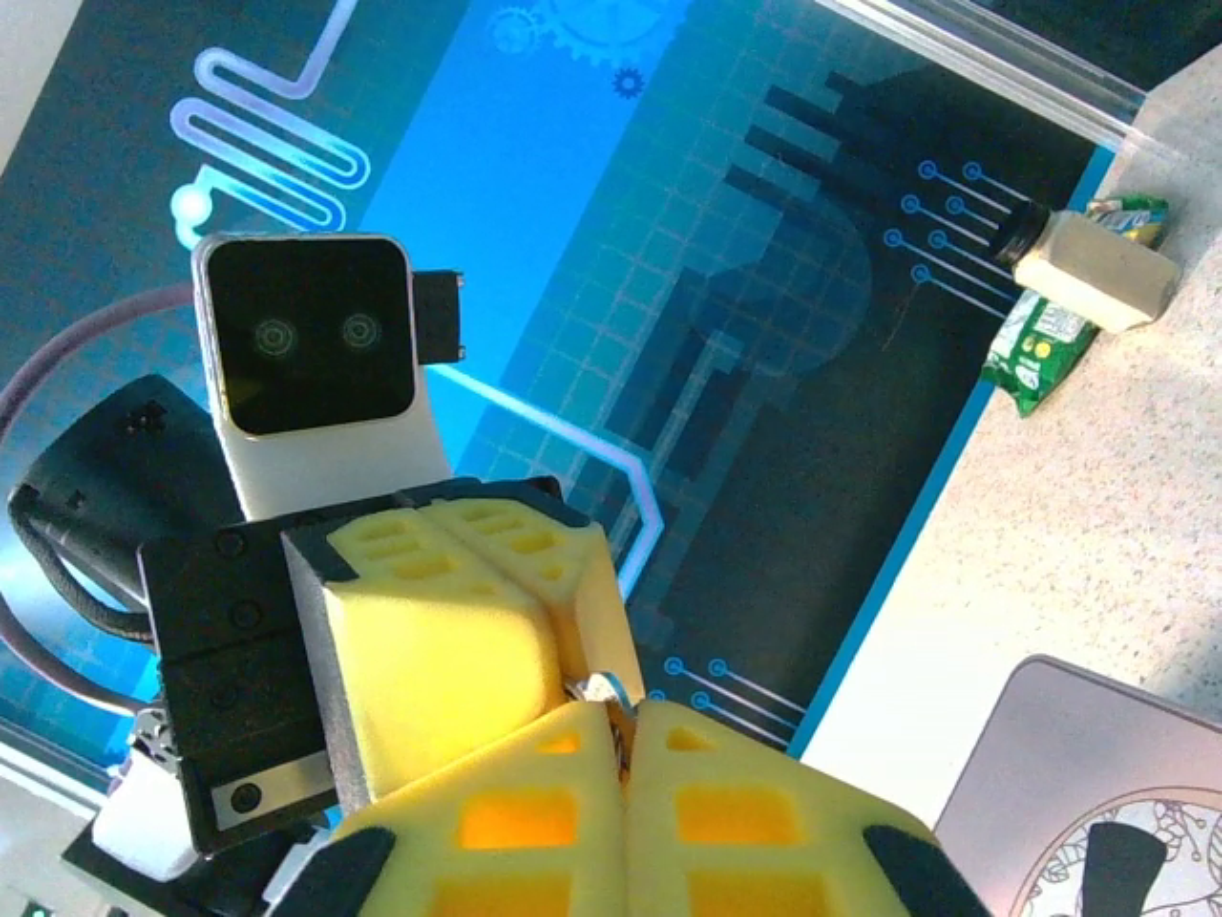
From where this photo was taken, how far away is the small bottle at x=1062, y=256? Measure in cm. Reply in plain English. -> From where the picture was taken, the small bottle at x=1062, y=256 is about 47 cm away.
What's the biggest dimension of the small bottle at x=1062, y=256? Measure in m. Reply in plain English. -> Along its longest axis, the small bottle at x=1062, y=256 measures 0.11 m.
